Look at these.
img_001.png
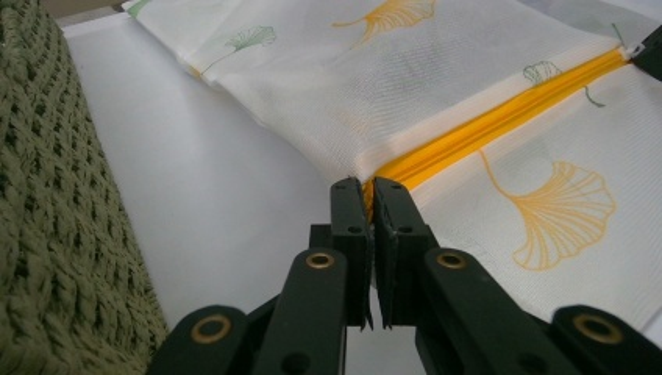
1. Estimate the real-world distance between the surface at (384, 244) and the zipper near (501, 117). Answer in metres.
0.119 m
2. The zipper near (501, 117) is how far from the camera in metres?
0.165 m
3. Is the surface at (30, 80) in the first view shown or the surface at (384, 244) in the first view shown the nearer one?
the surface at (384, 244) in the first view shown
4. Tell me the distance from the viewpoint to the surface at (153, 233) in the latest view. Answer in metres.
0.175 m
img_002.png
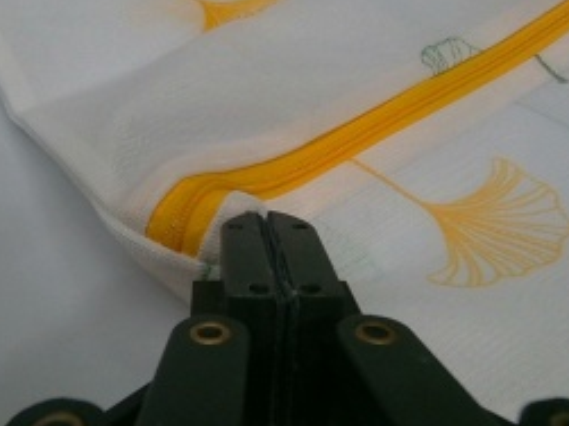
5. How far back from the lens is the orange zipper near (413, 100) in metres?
0.167 m
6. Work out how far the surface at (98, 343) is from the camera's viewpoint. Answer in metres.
0.109 m
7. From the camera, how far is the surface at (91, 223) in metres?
0.118 m
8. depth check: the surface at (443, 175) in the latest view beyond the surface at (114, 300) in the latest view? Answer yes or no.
yes
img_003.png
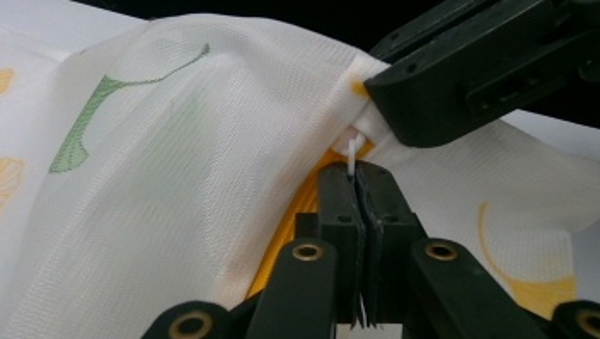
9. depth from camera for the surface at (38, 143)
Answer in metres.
0.183 m
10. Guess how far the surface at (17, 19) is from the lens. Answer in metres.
0.275 m
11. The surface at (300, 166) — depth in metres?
0.095 m
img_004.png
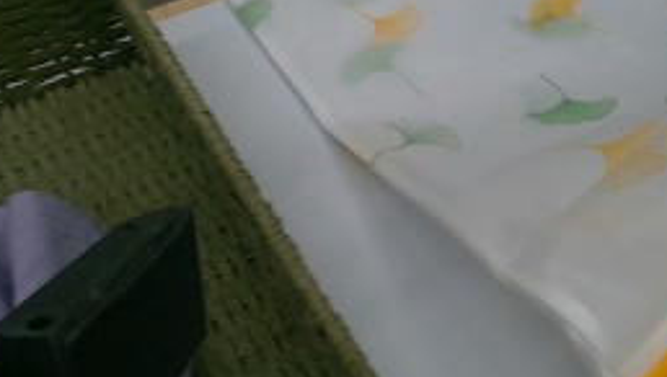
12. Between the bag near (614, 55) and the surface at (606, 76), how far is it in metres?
0.023 m
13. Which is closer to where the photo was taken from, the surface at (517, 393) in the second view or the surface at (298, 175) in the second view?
the surface at (517, 393) in the second view
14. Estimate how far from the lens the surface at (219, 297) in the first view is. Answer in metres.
0.152 m
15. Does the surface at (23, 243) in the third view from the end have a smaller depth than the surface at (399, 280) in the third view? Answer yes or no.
no
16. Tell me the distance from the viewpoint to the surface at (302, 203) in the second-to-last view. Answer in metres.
0.100 m
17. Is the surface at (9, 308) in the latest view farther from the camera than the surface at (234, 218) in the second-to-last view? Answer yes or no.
yes
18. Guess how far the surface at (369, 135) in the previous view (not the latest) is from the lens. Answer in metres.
0.096 m
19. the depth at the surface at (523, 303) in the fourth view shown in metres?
0.269 m
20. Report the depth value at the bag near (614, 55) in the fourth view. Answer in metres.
0.369 m
